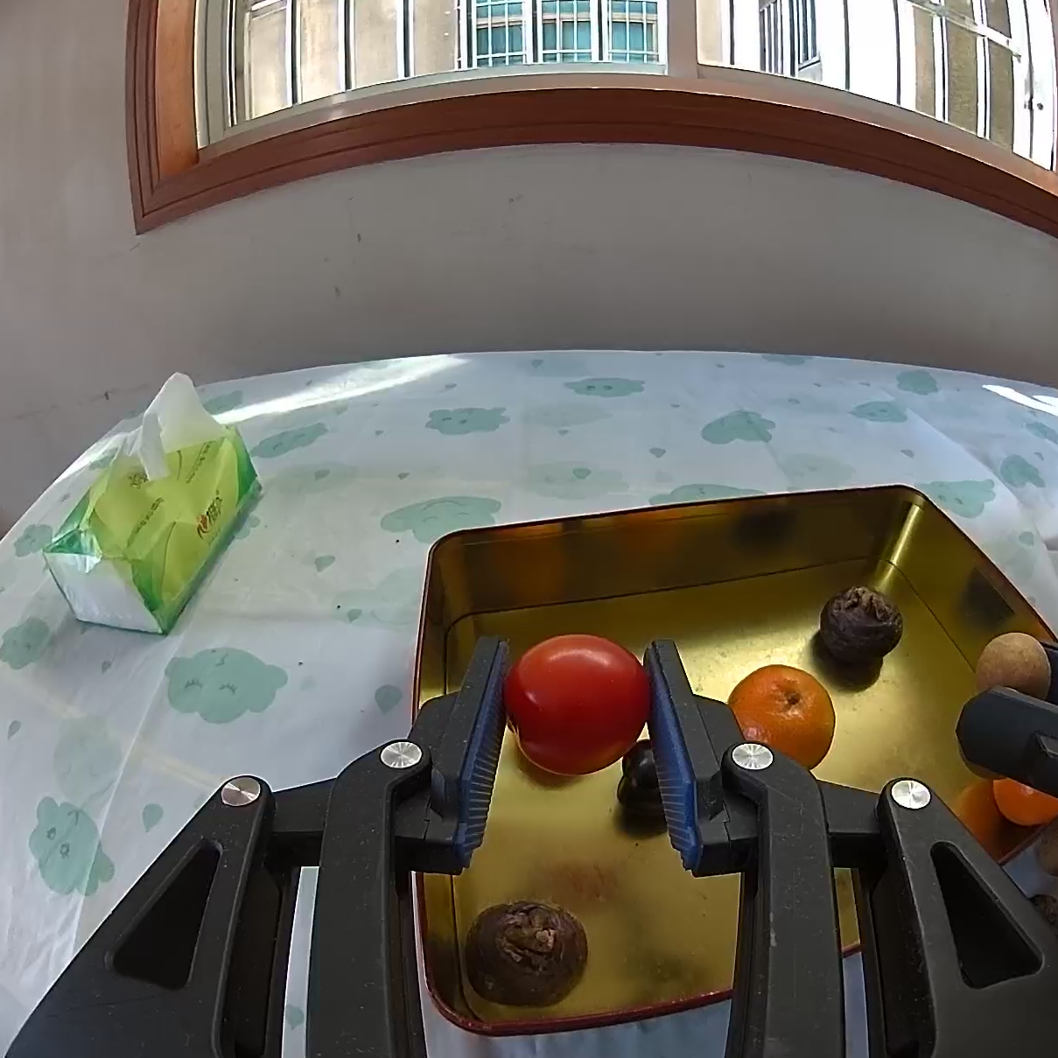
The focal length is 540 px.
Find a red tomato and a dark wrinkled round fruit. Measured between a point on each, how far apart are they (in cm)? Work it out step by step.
Red tomato: at (573, 692), depth ≈ 10.0 cm
Dark wrinkled round fruit: at (525, 949), depth ≈ 10.6 cm
Offset across the image ≈ 8.0 cm
Depth offset = 10.6 - 10.0 = 0.6 cm
Distance = sqrt(offset across the image^2 + depth offset^2) = sqrt(8.0^2 + 0.6^2) = 8.0 cm
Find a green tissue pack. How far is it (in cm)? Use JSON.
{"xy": [136, 546], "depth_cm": 20.4}
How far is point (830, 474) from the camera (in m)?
0.34
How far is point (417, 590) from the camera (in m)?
0.25
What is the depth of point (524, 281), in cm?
58.2
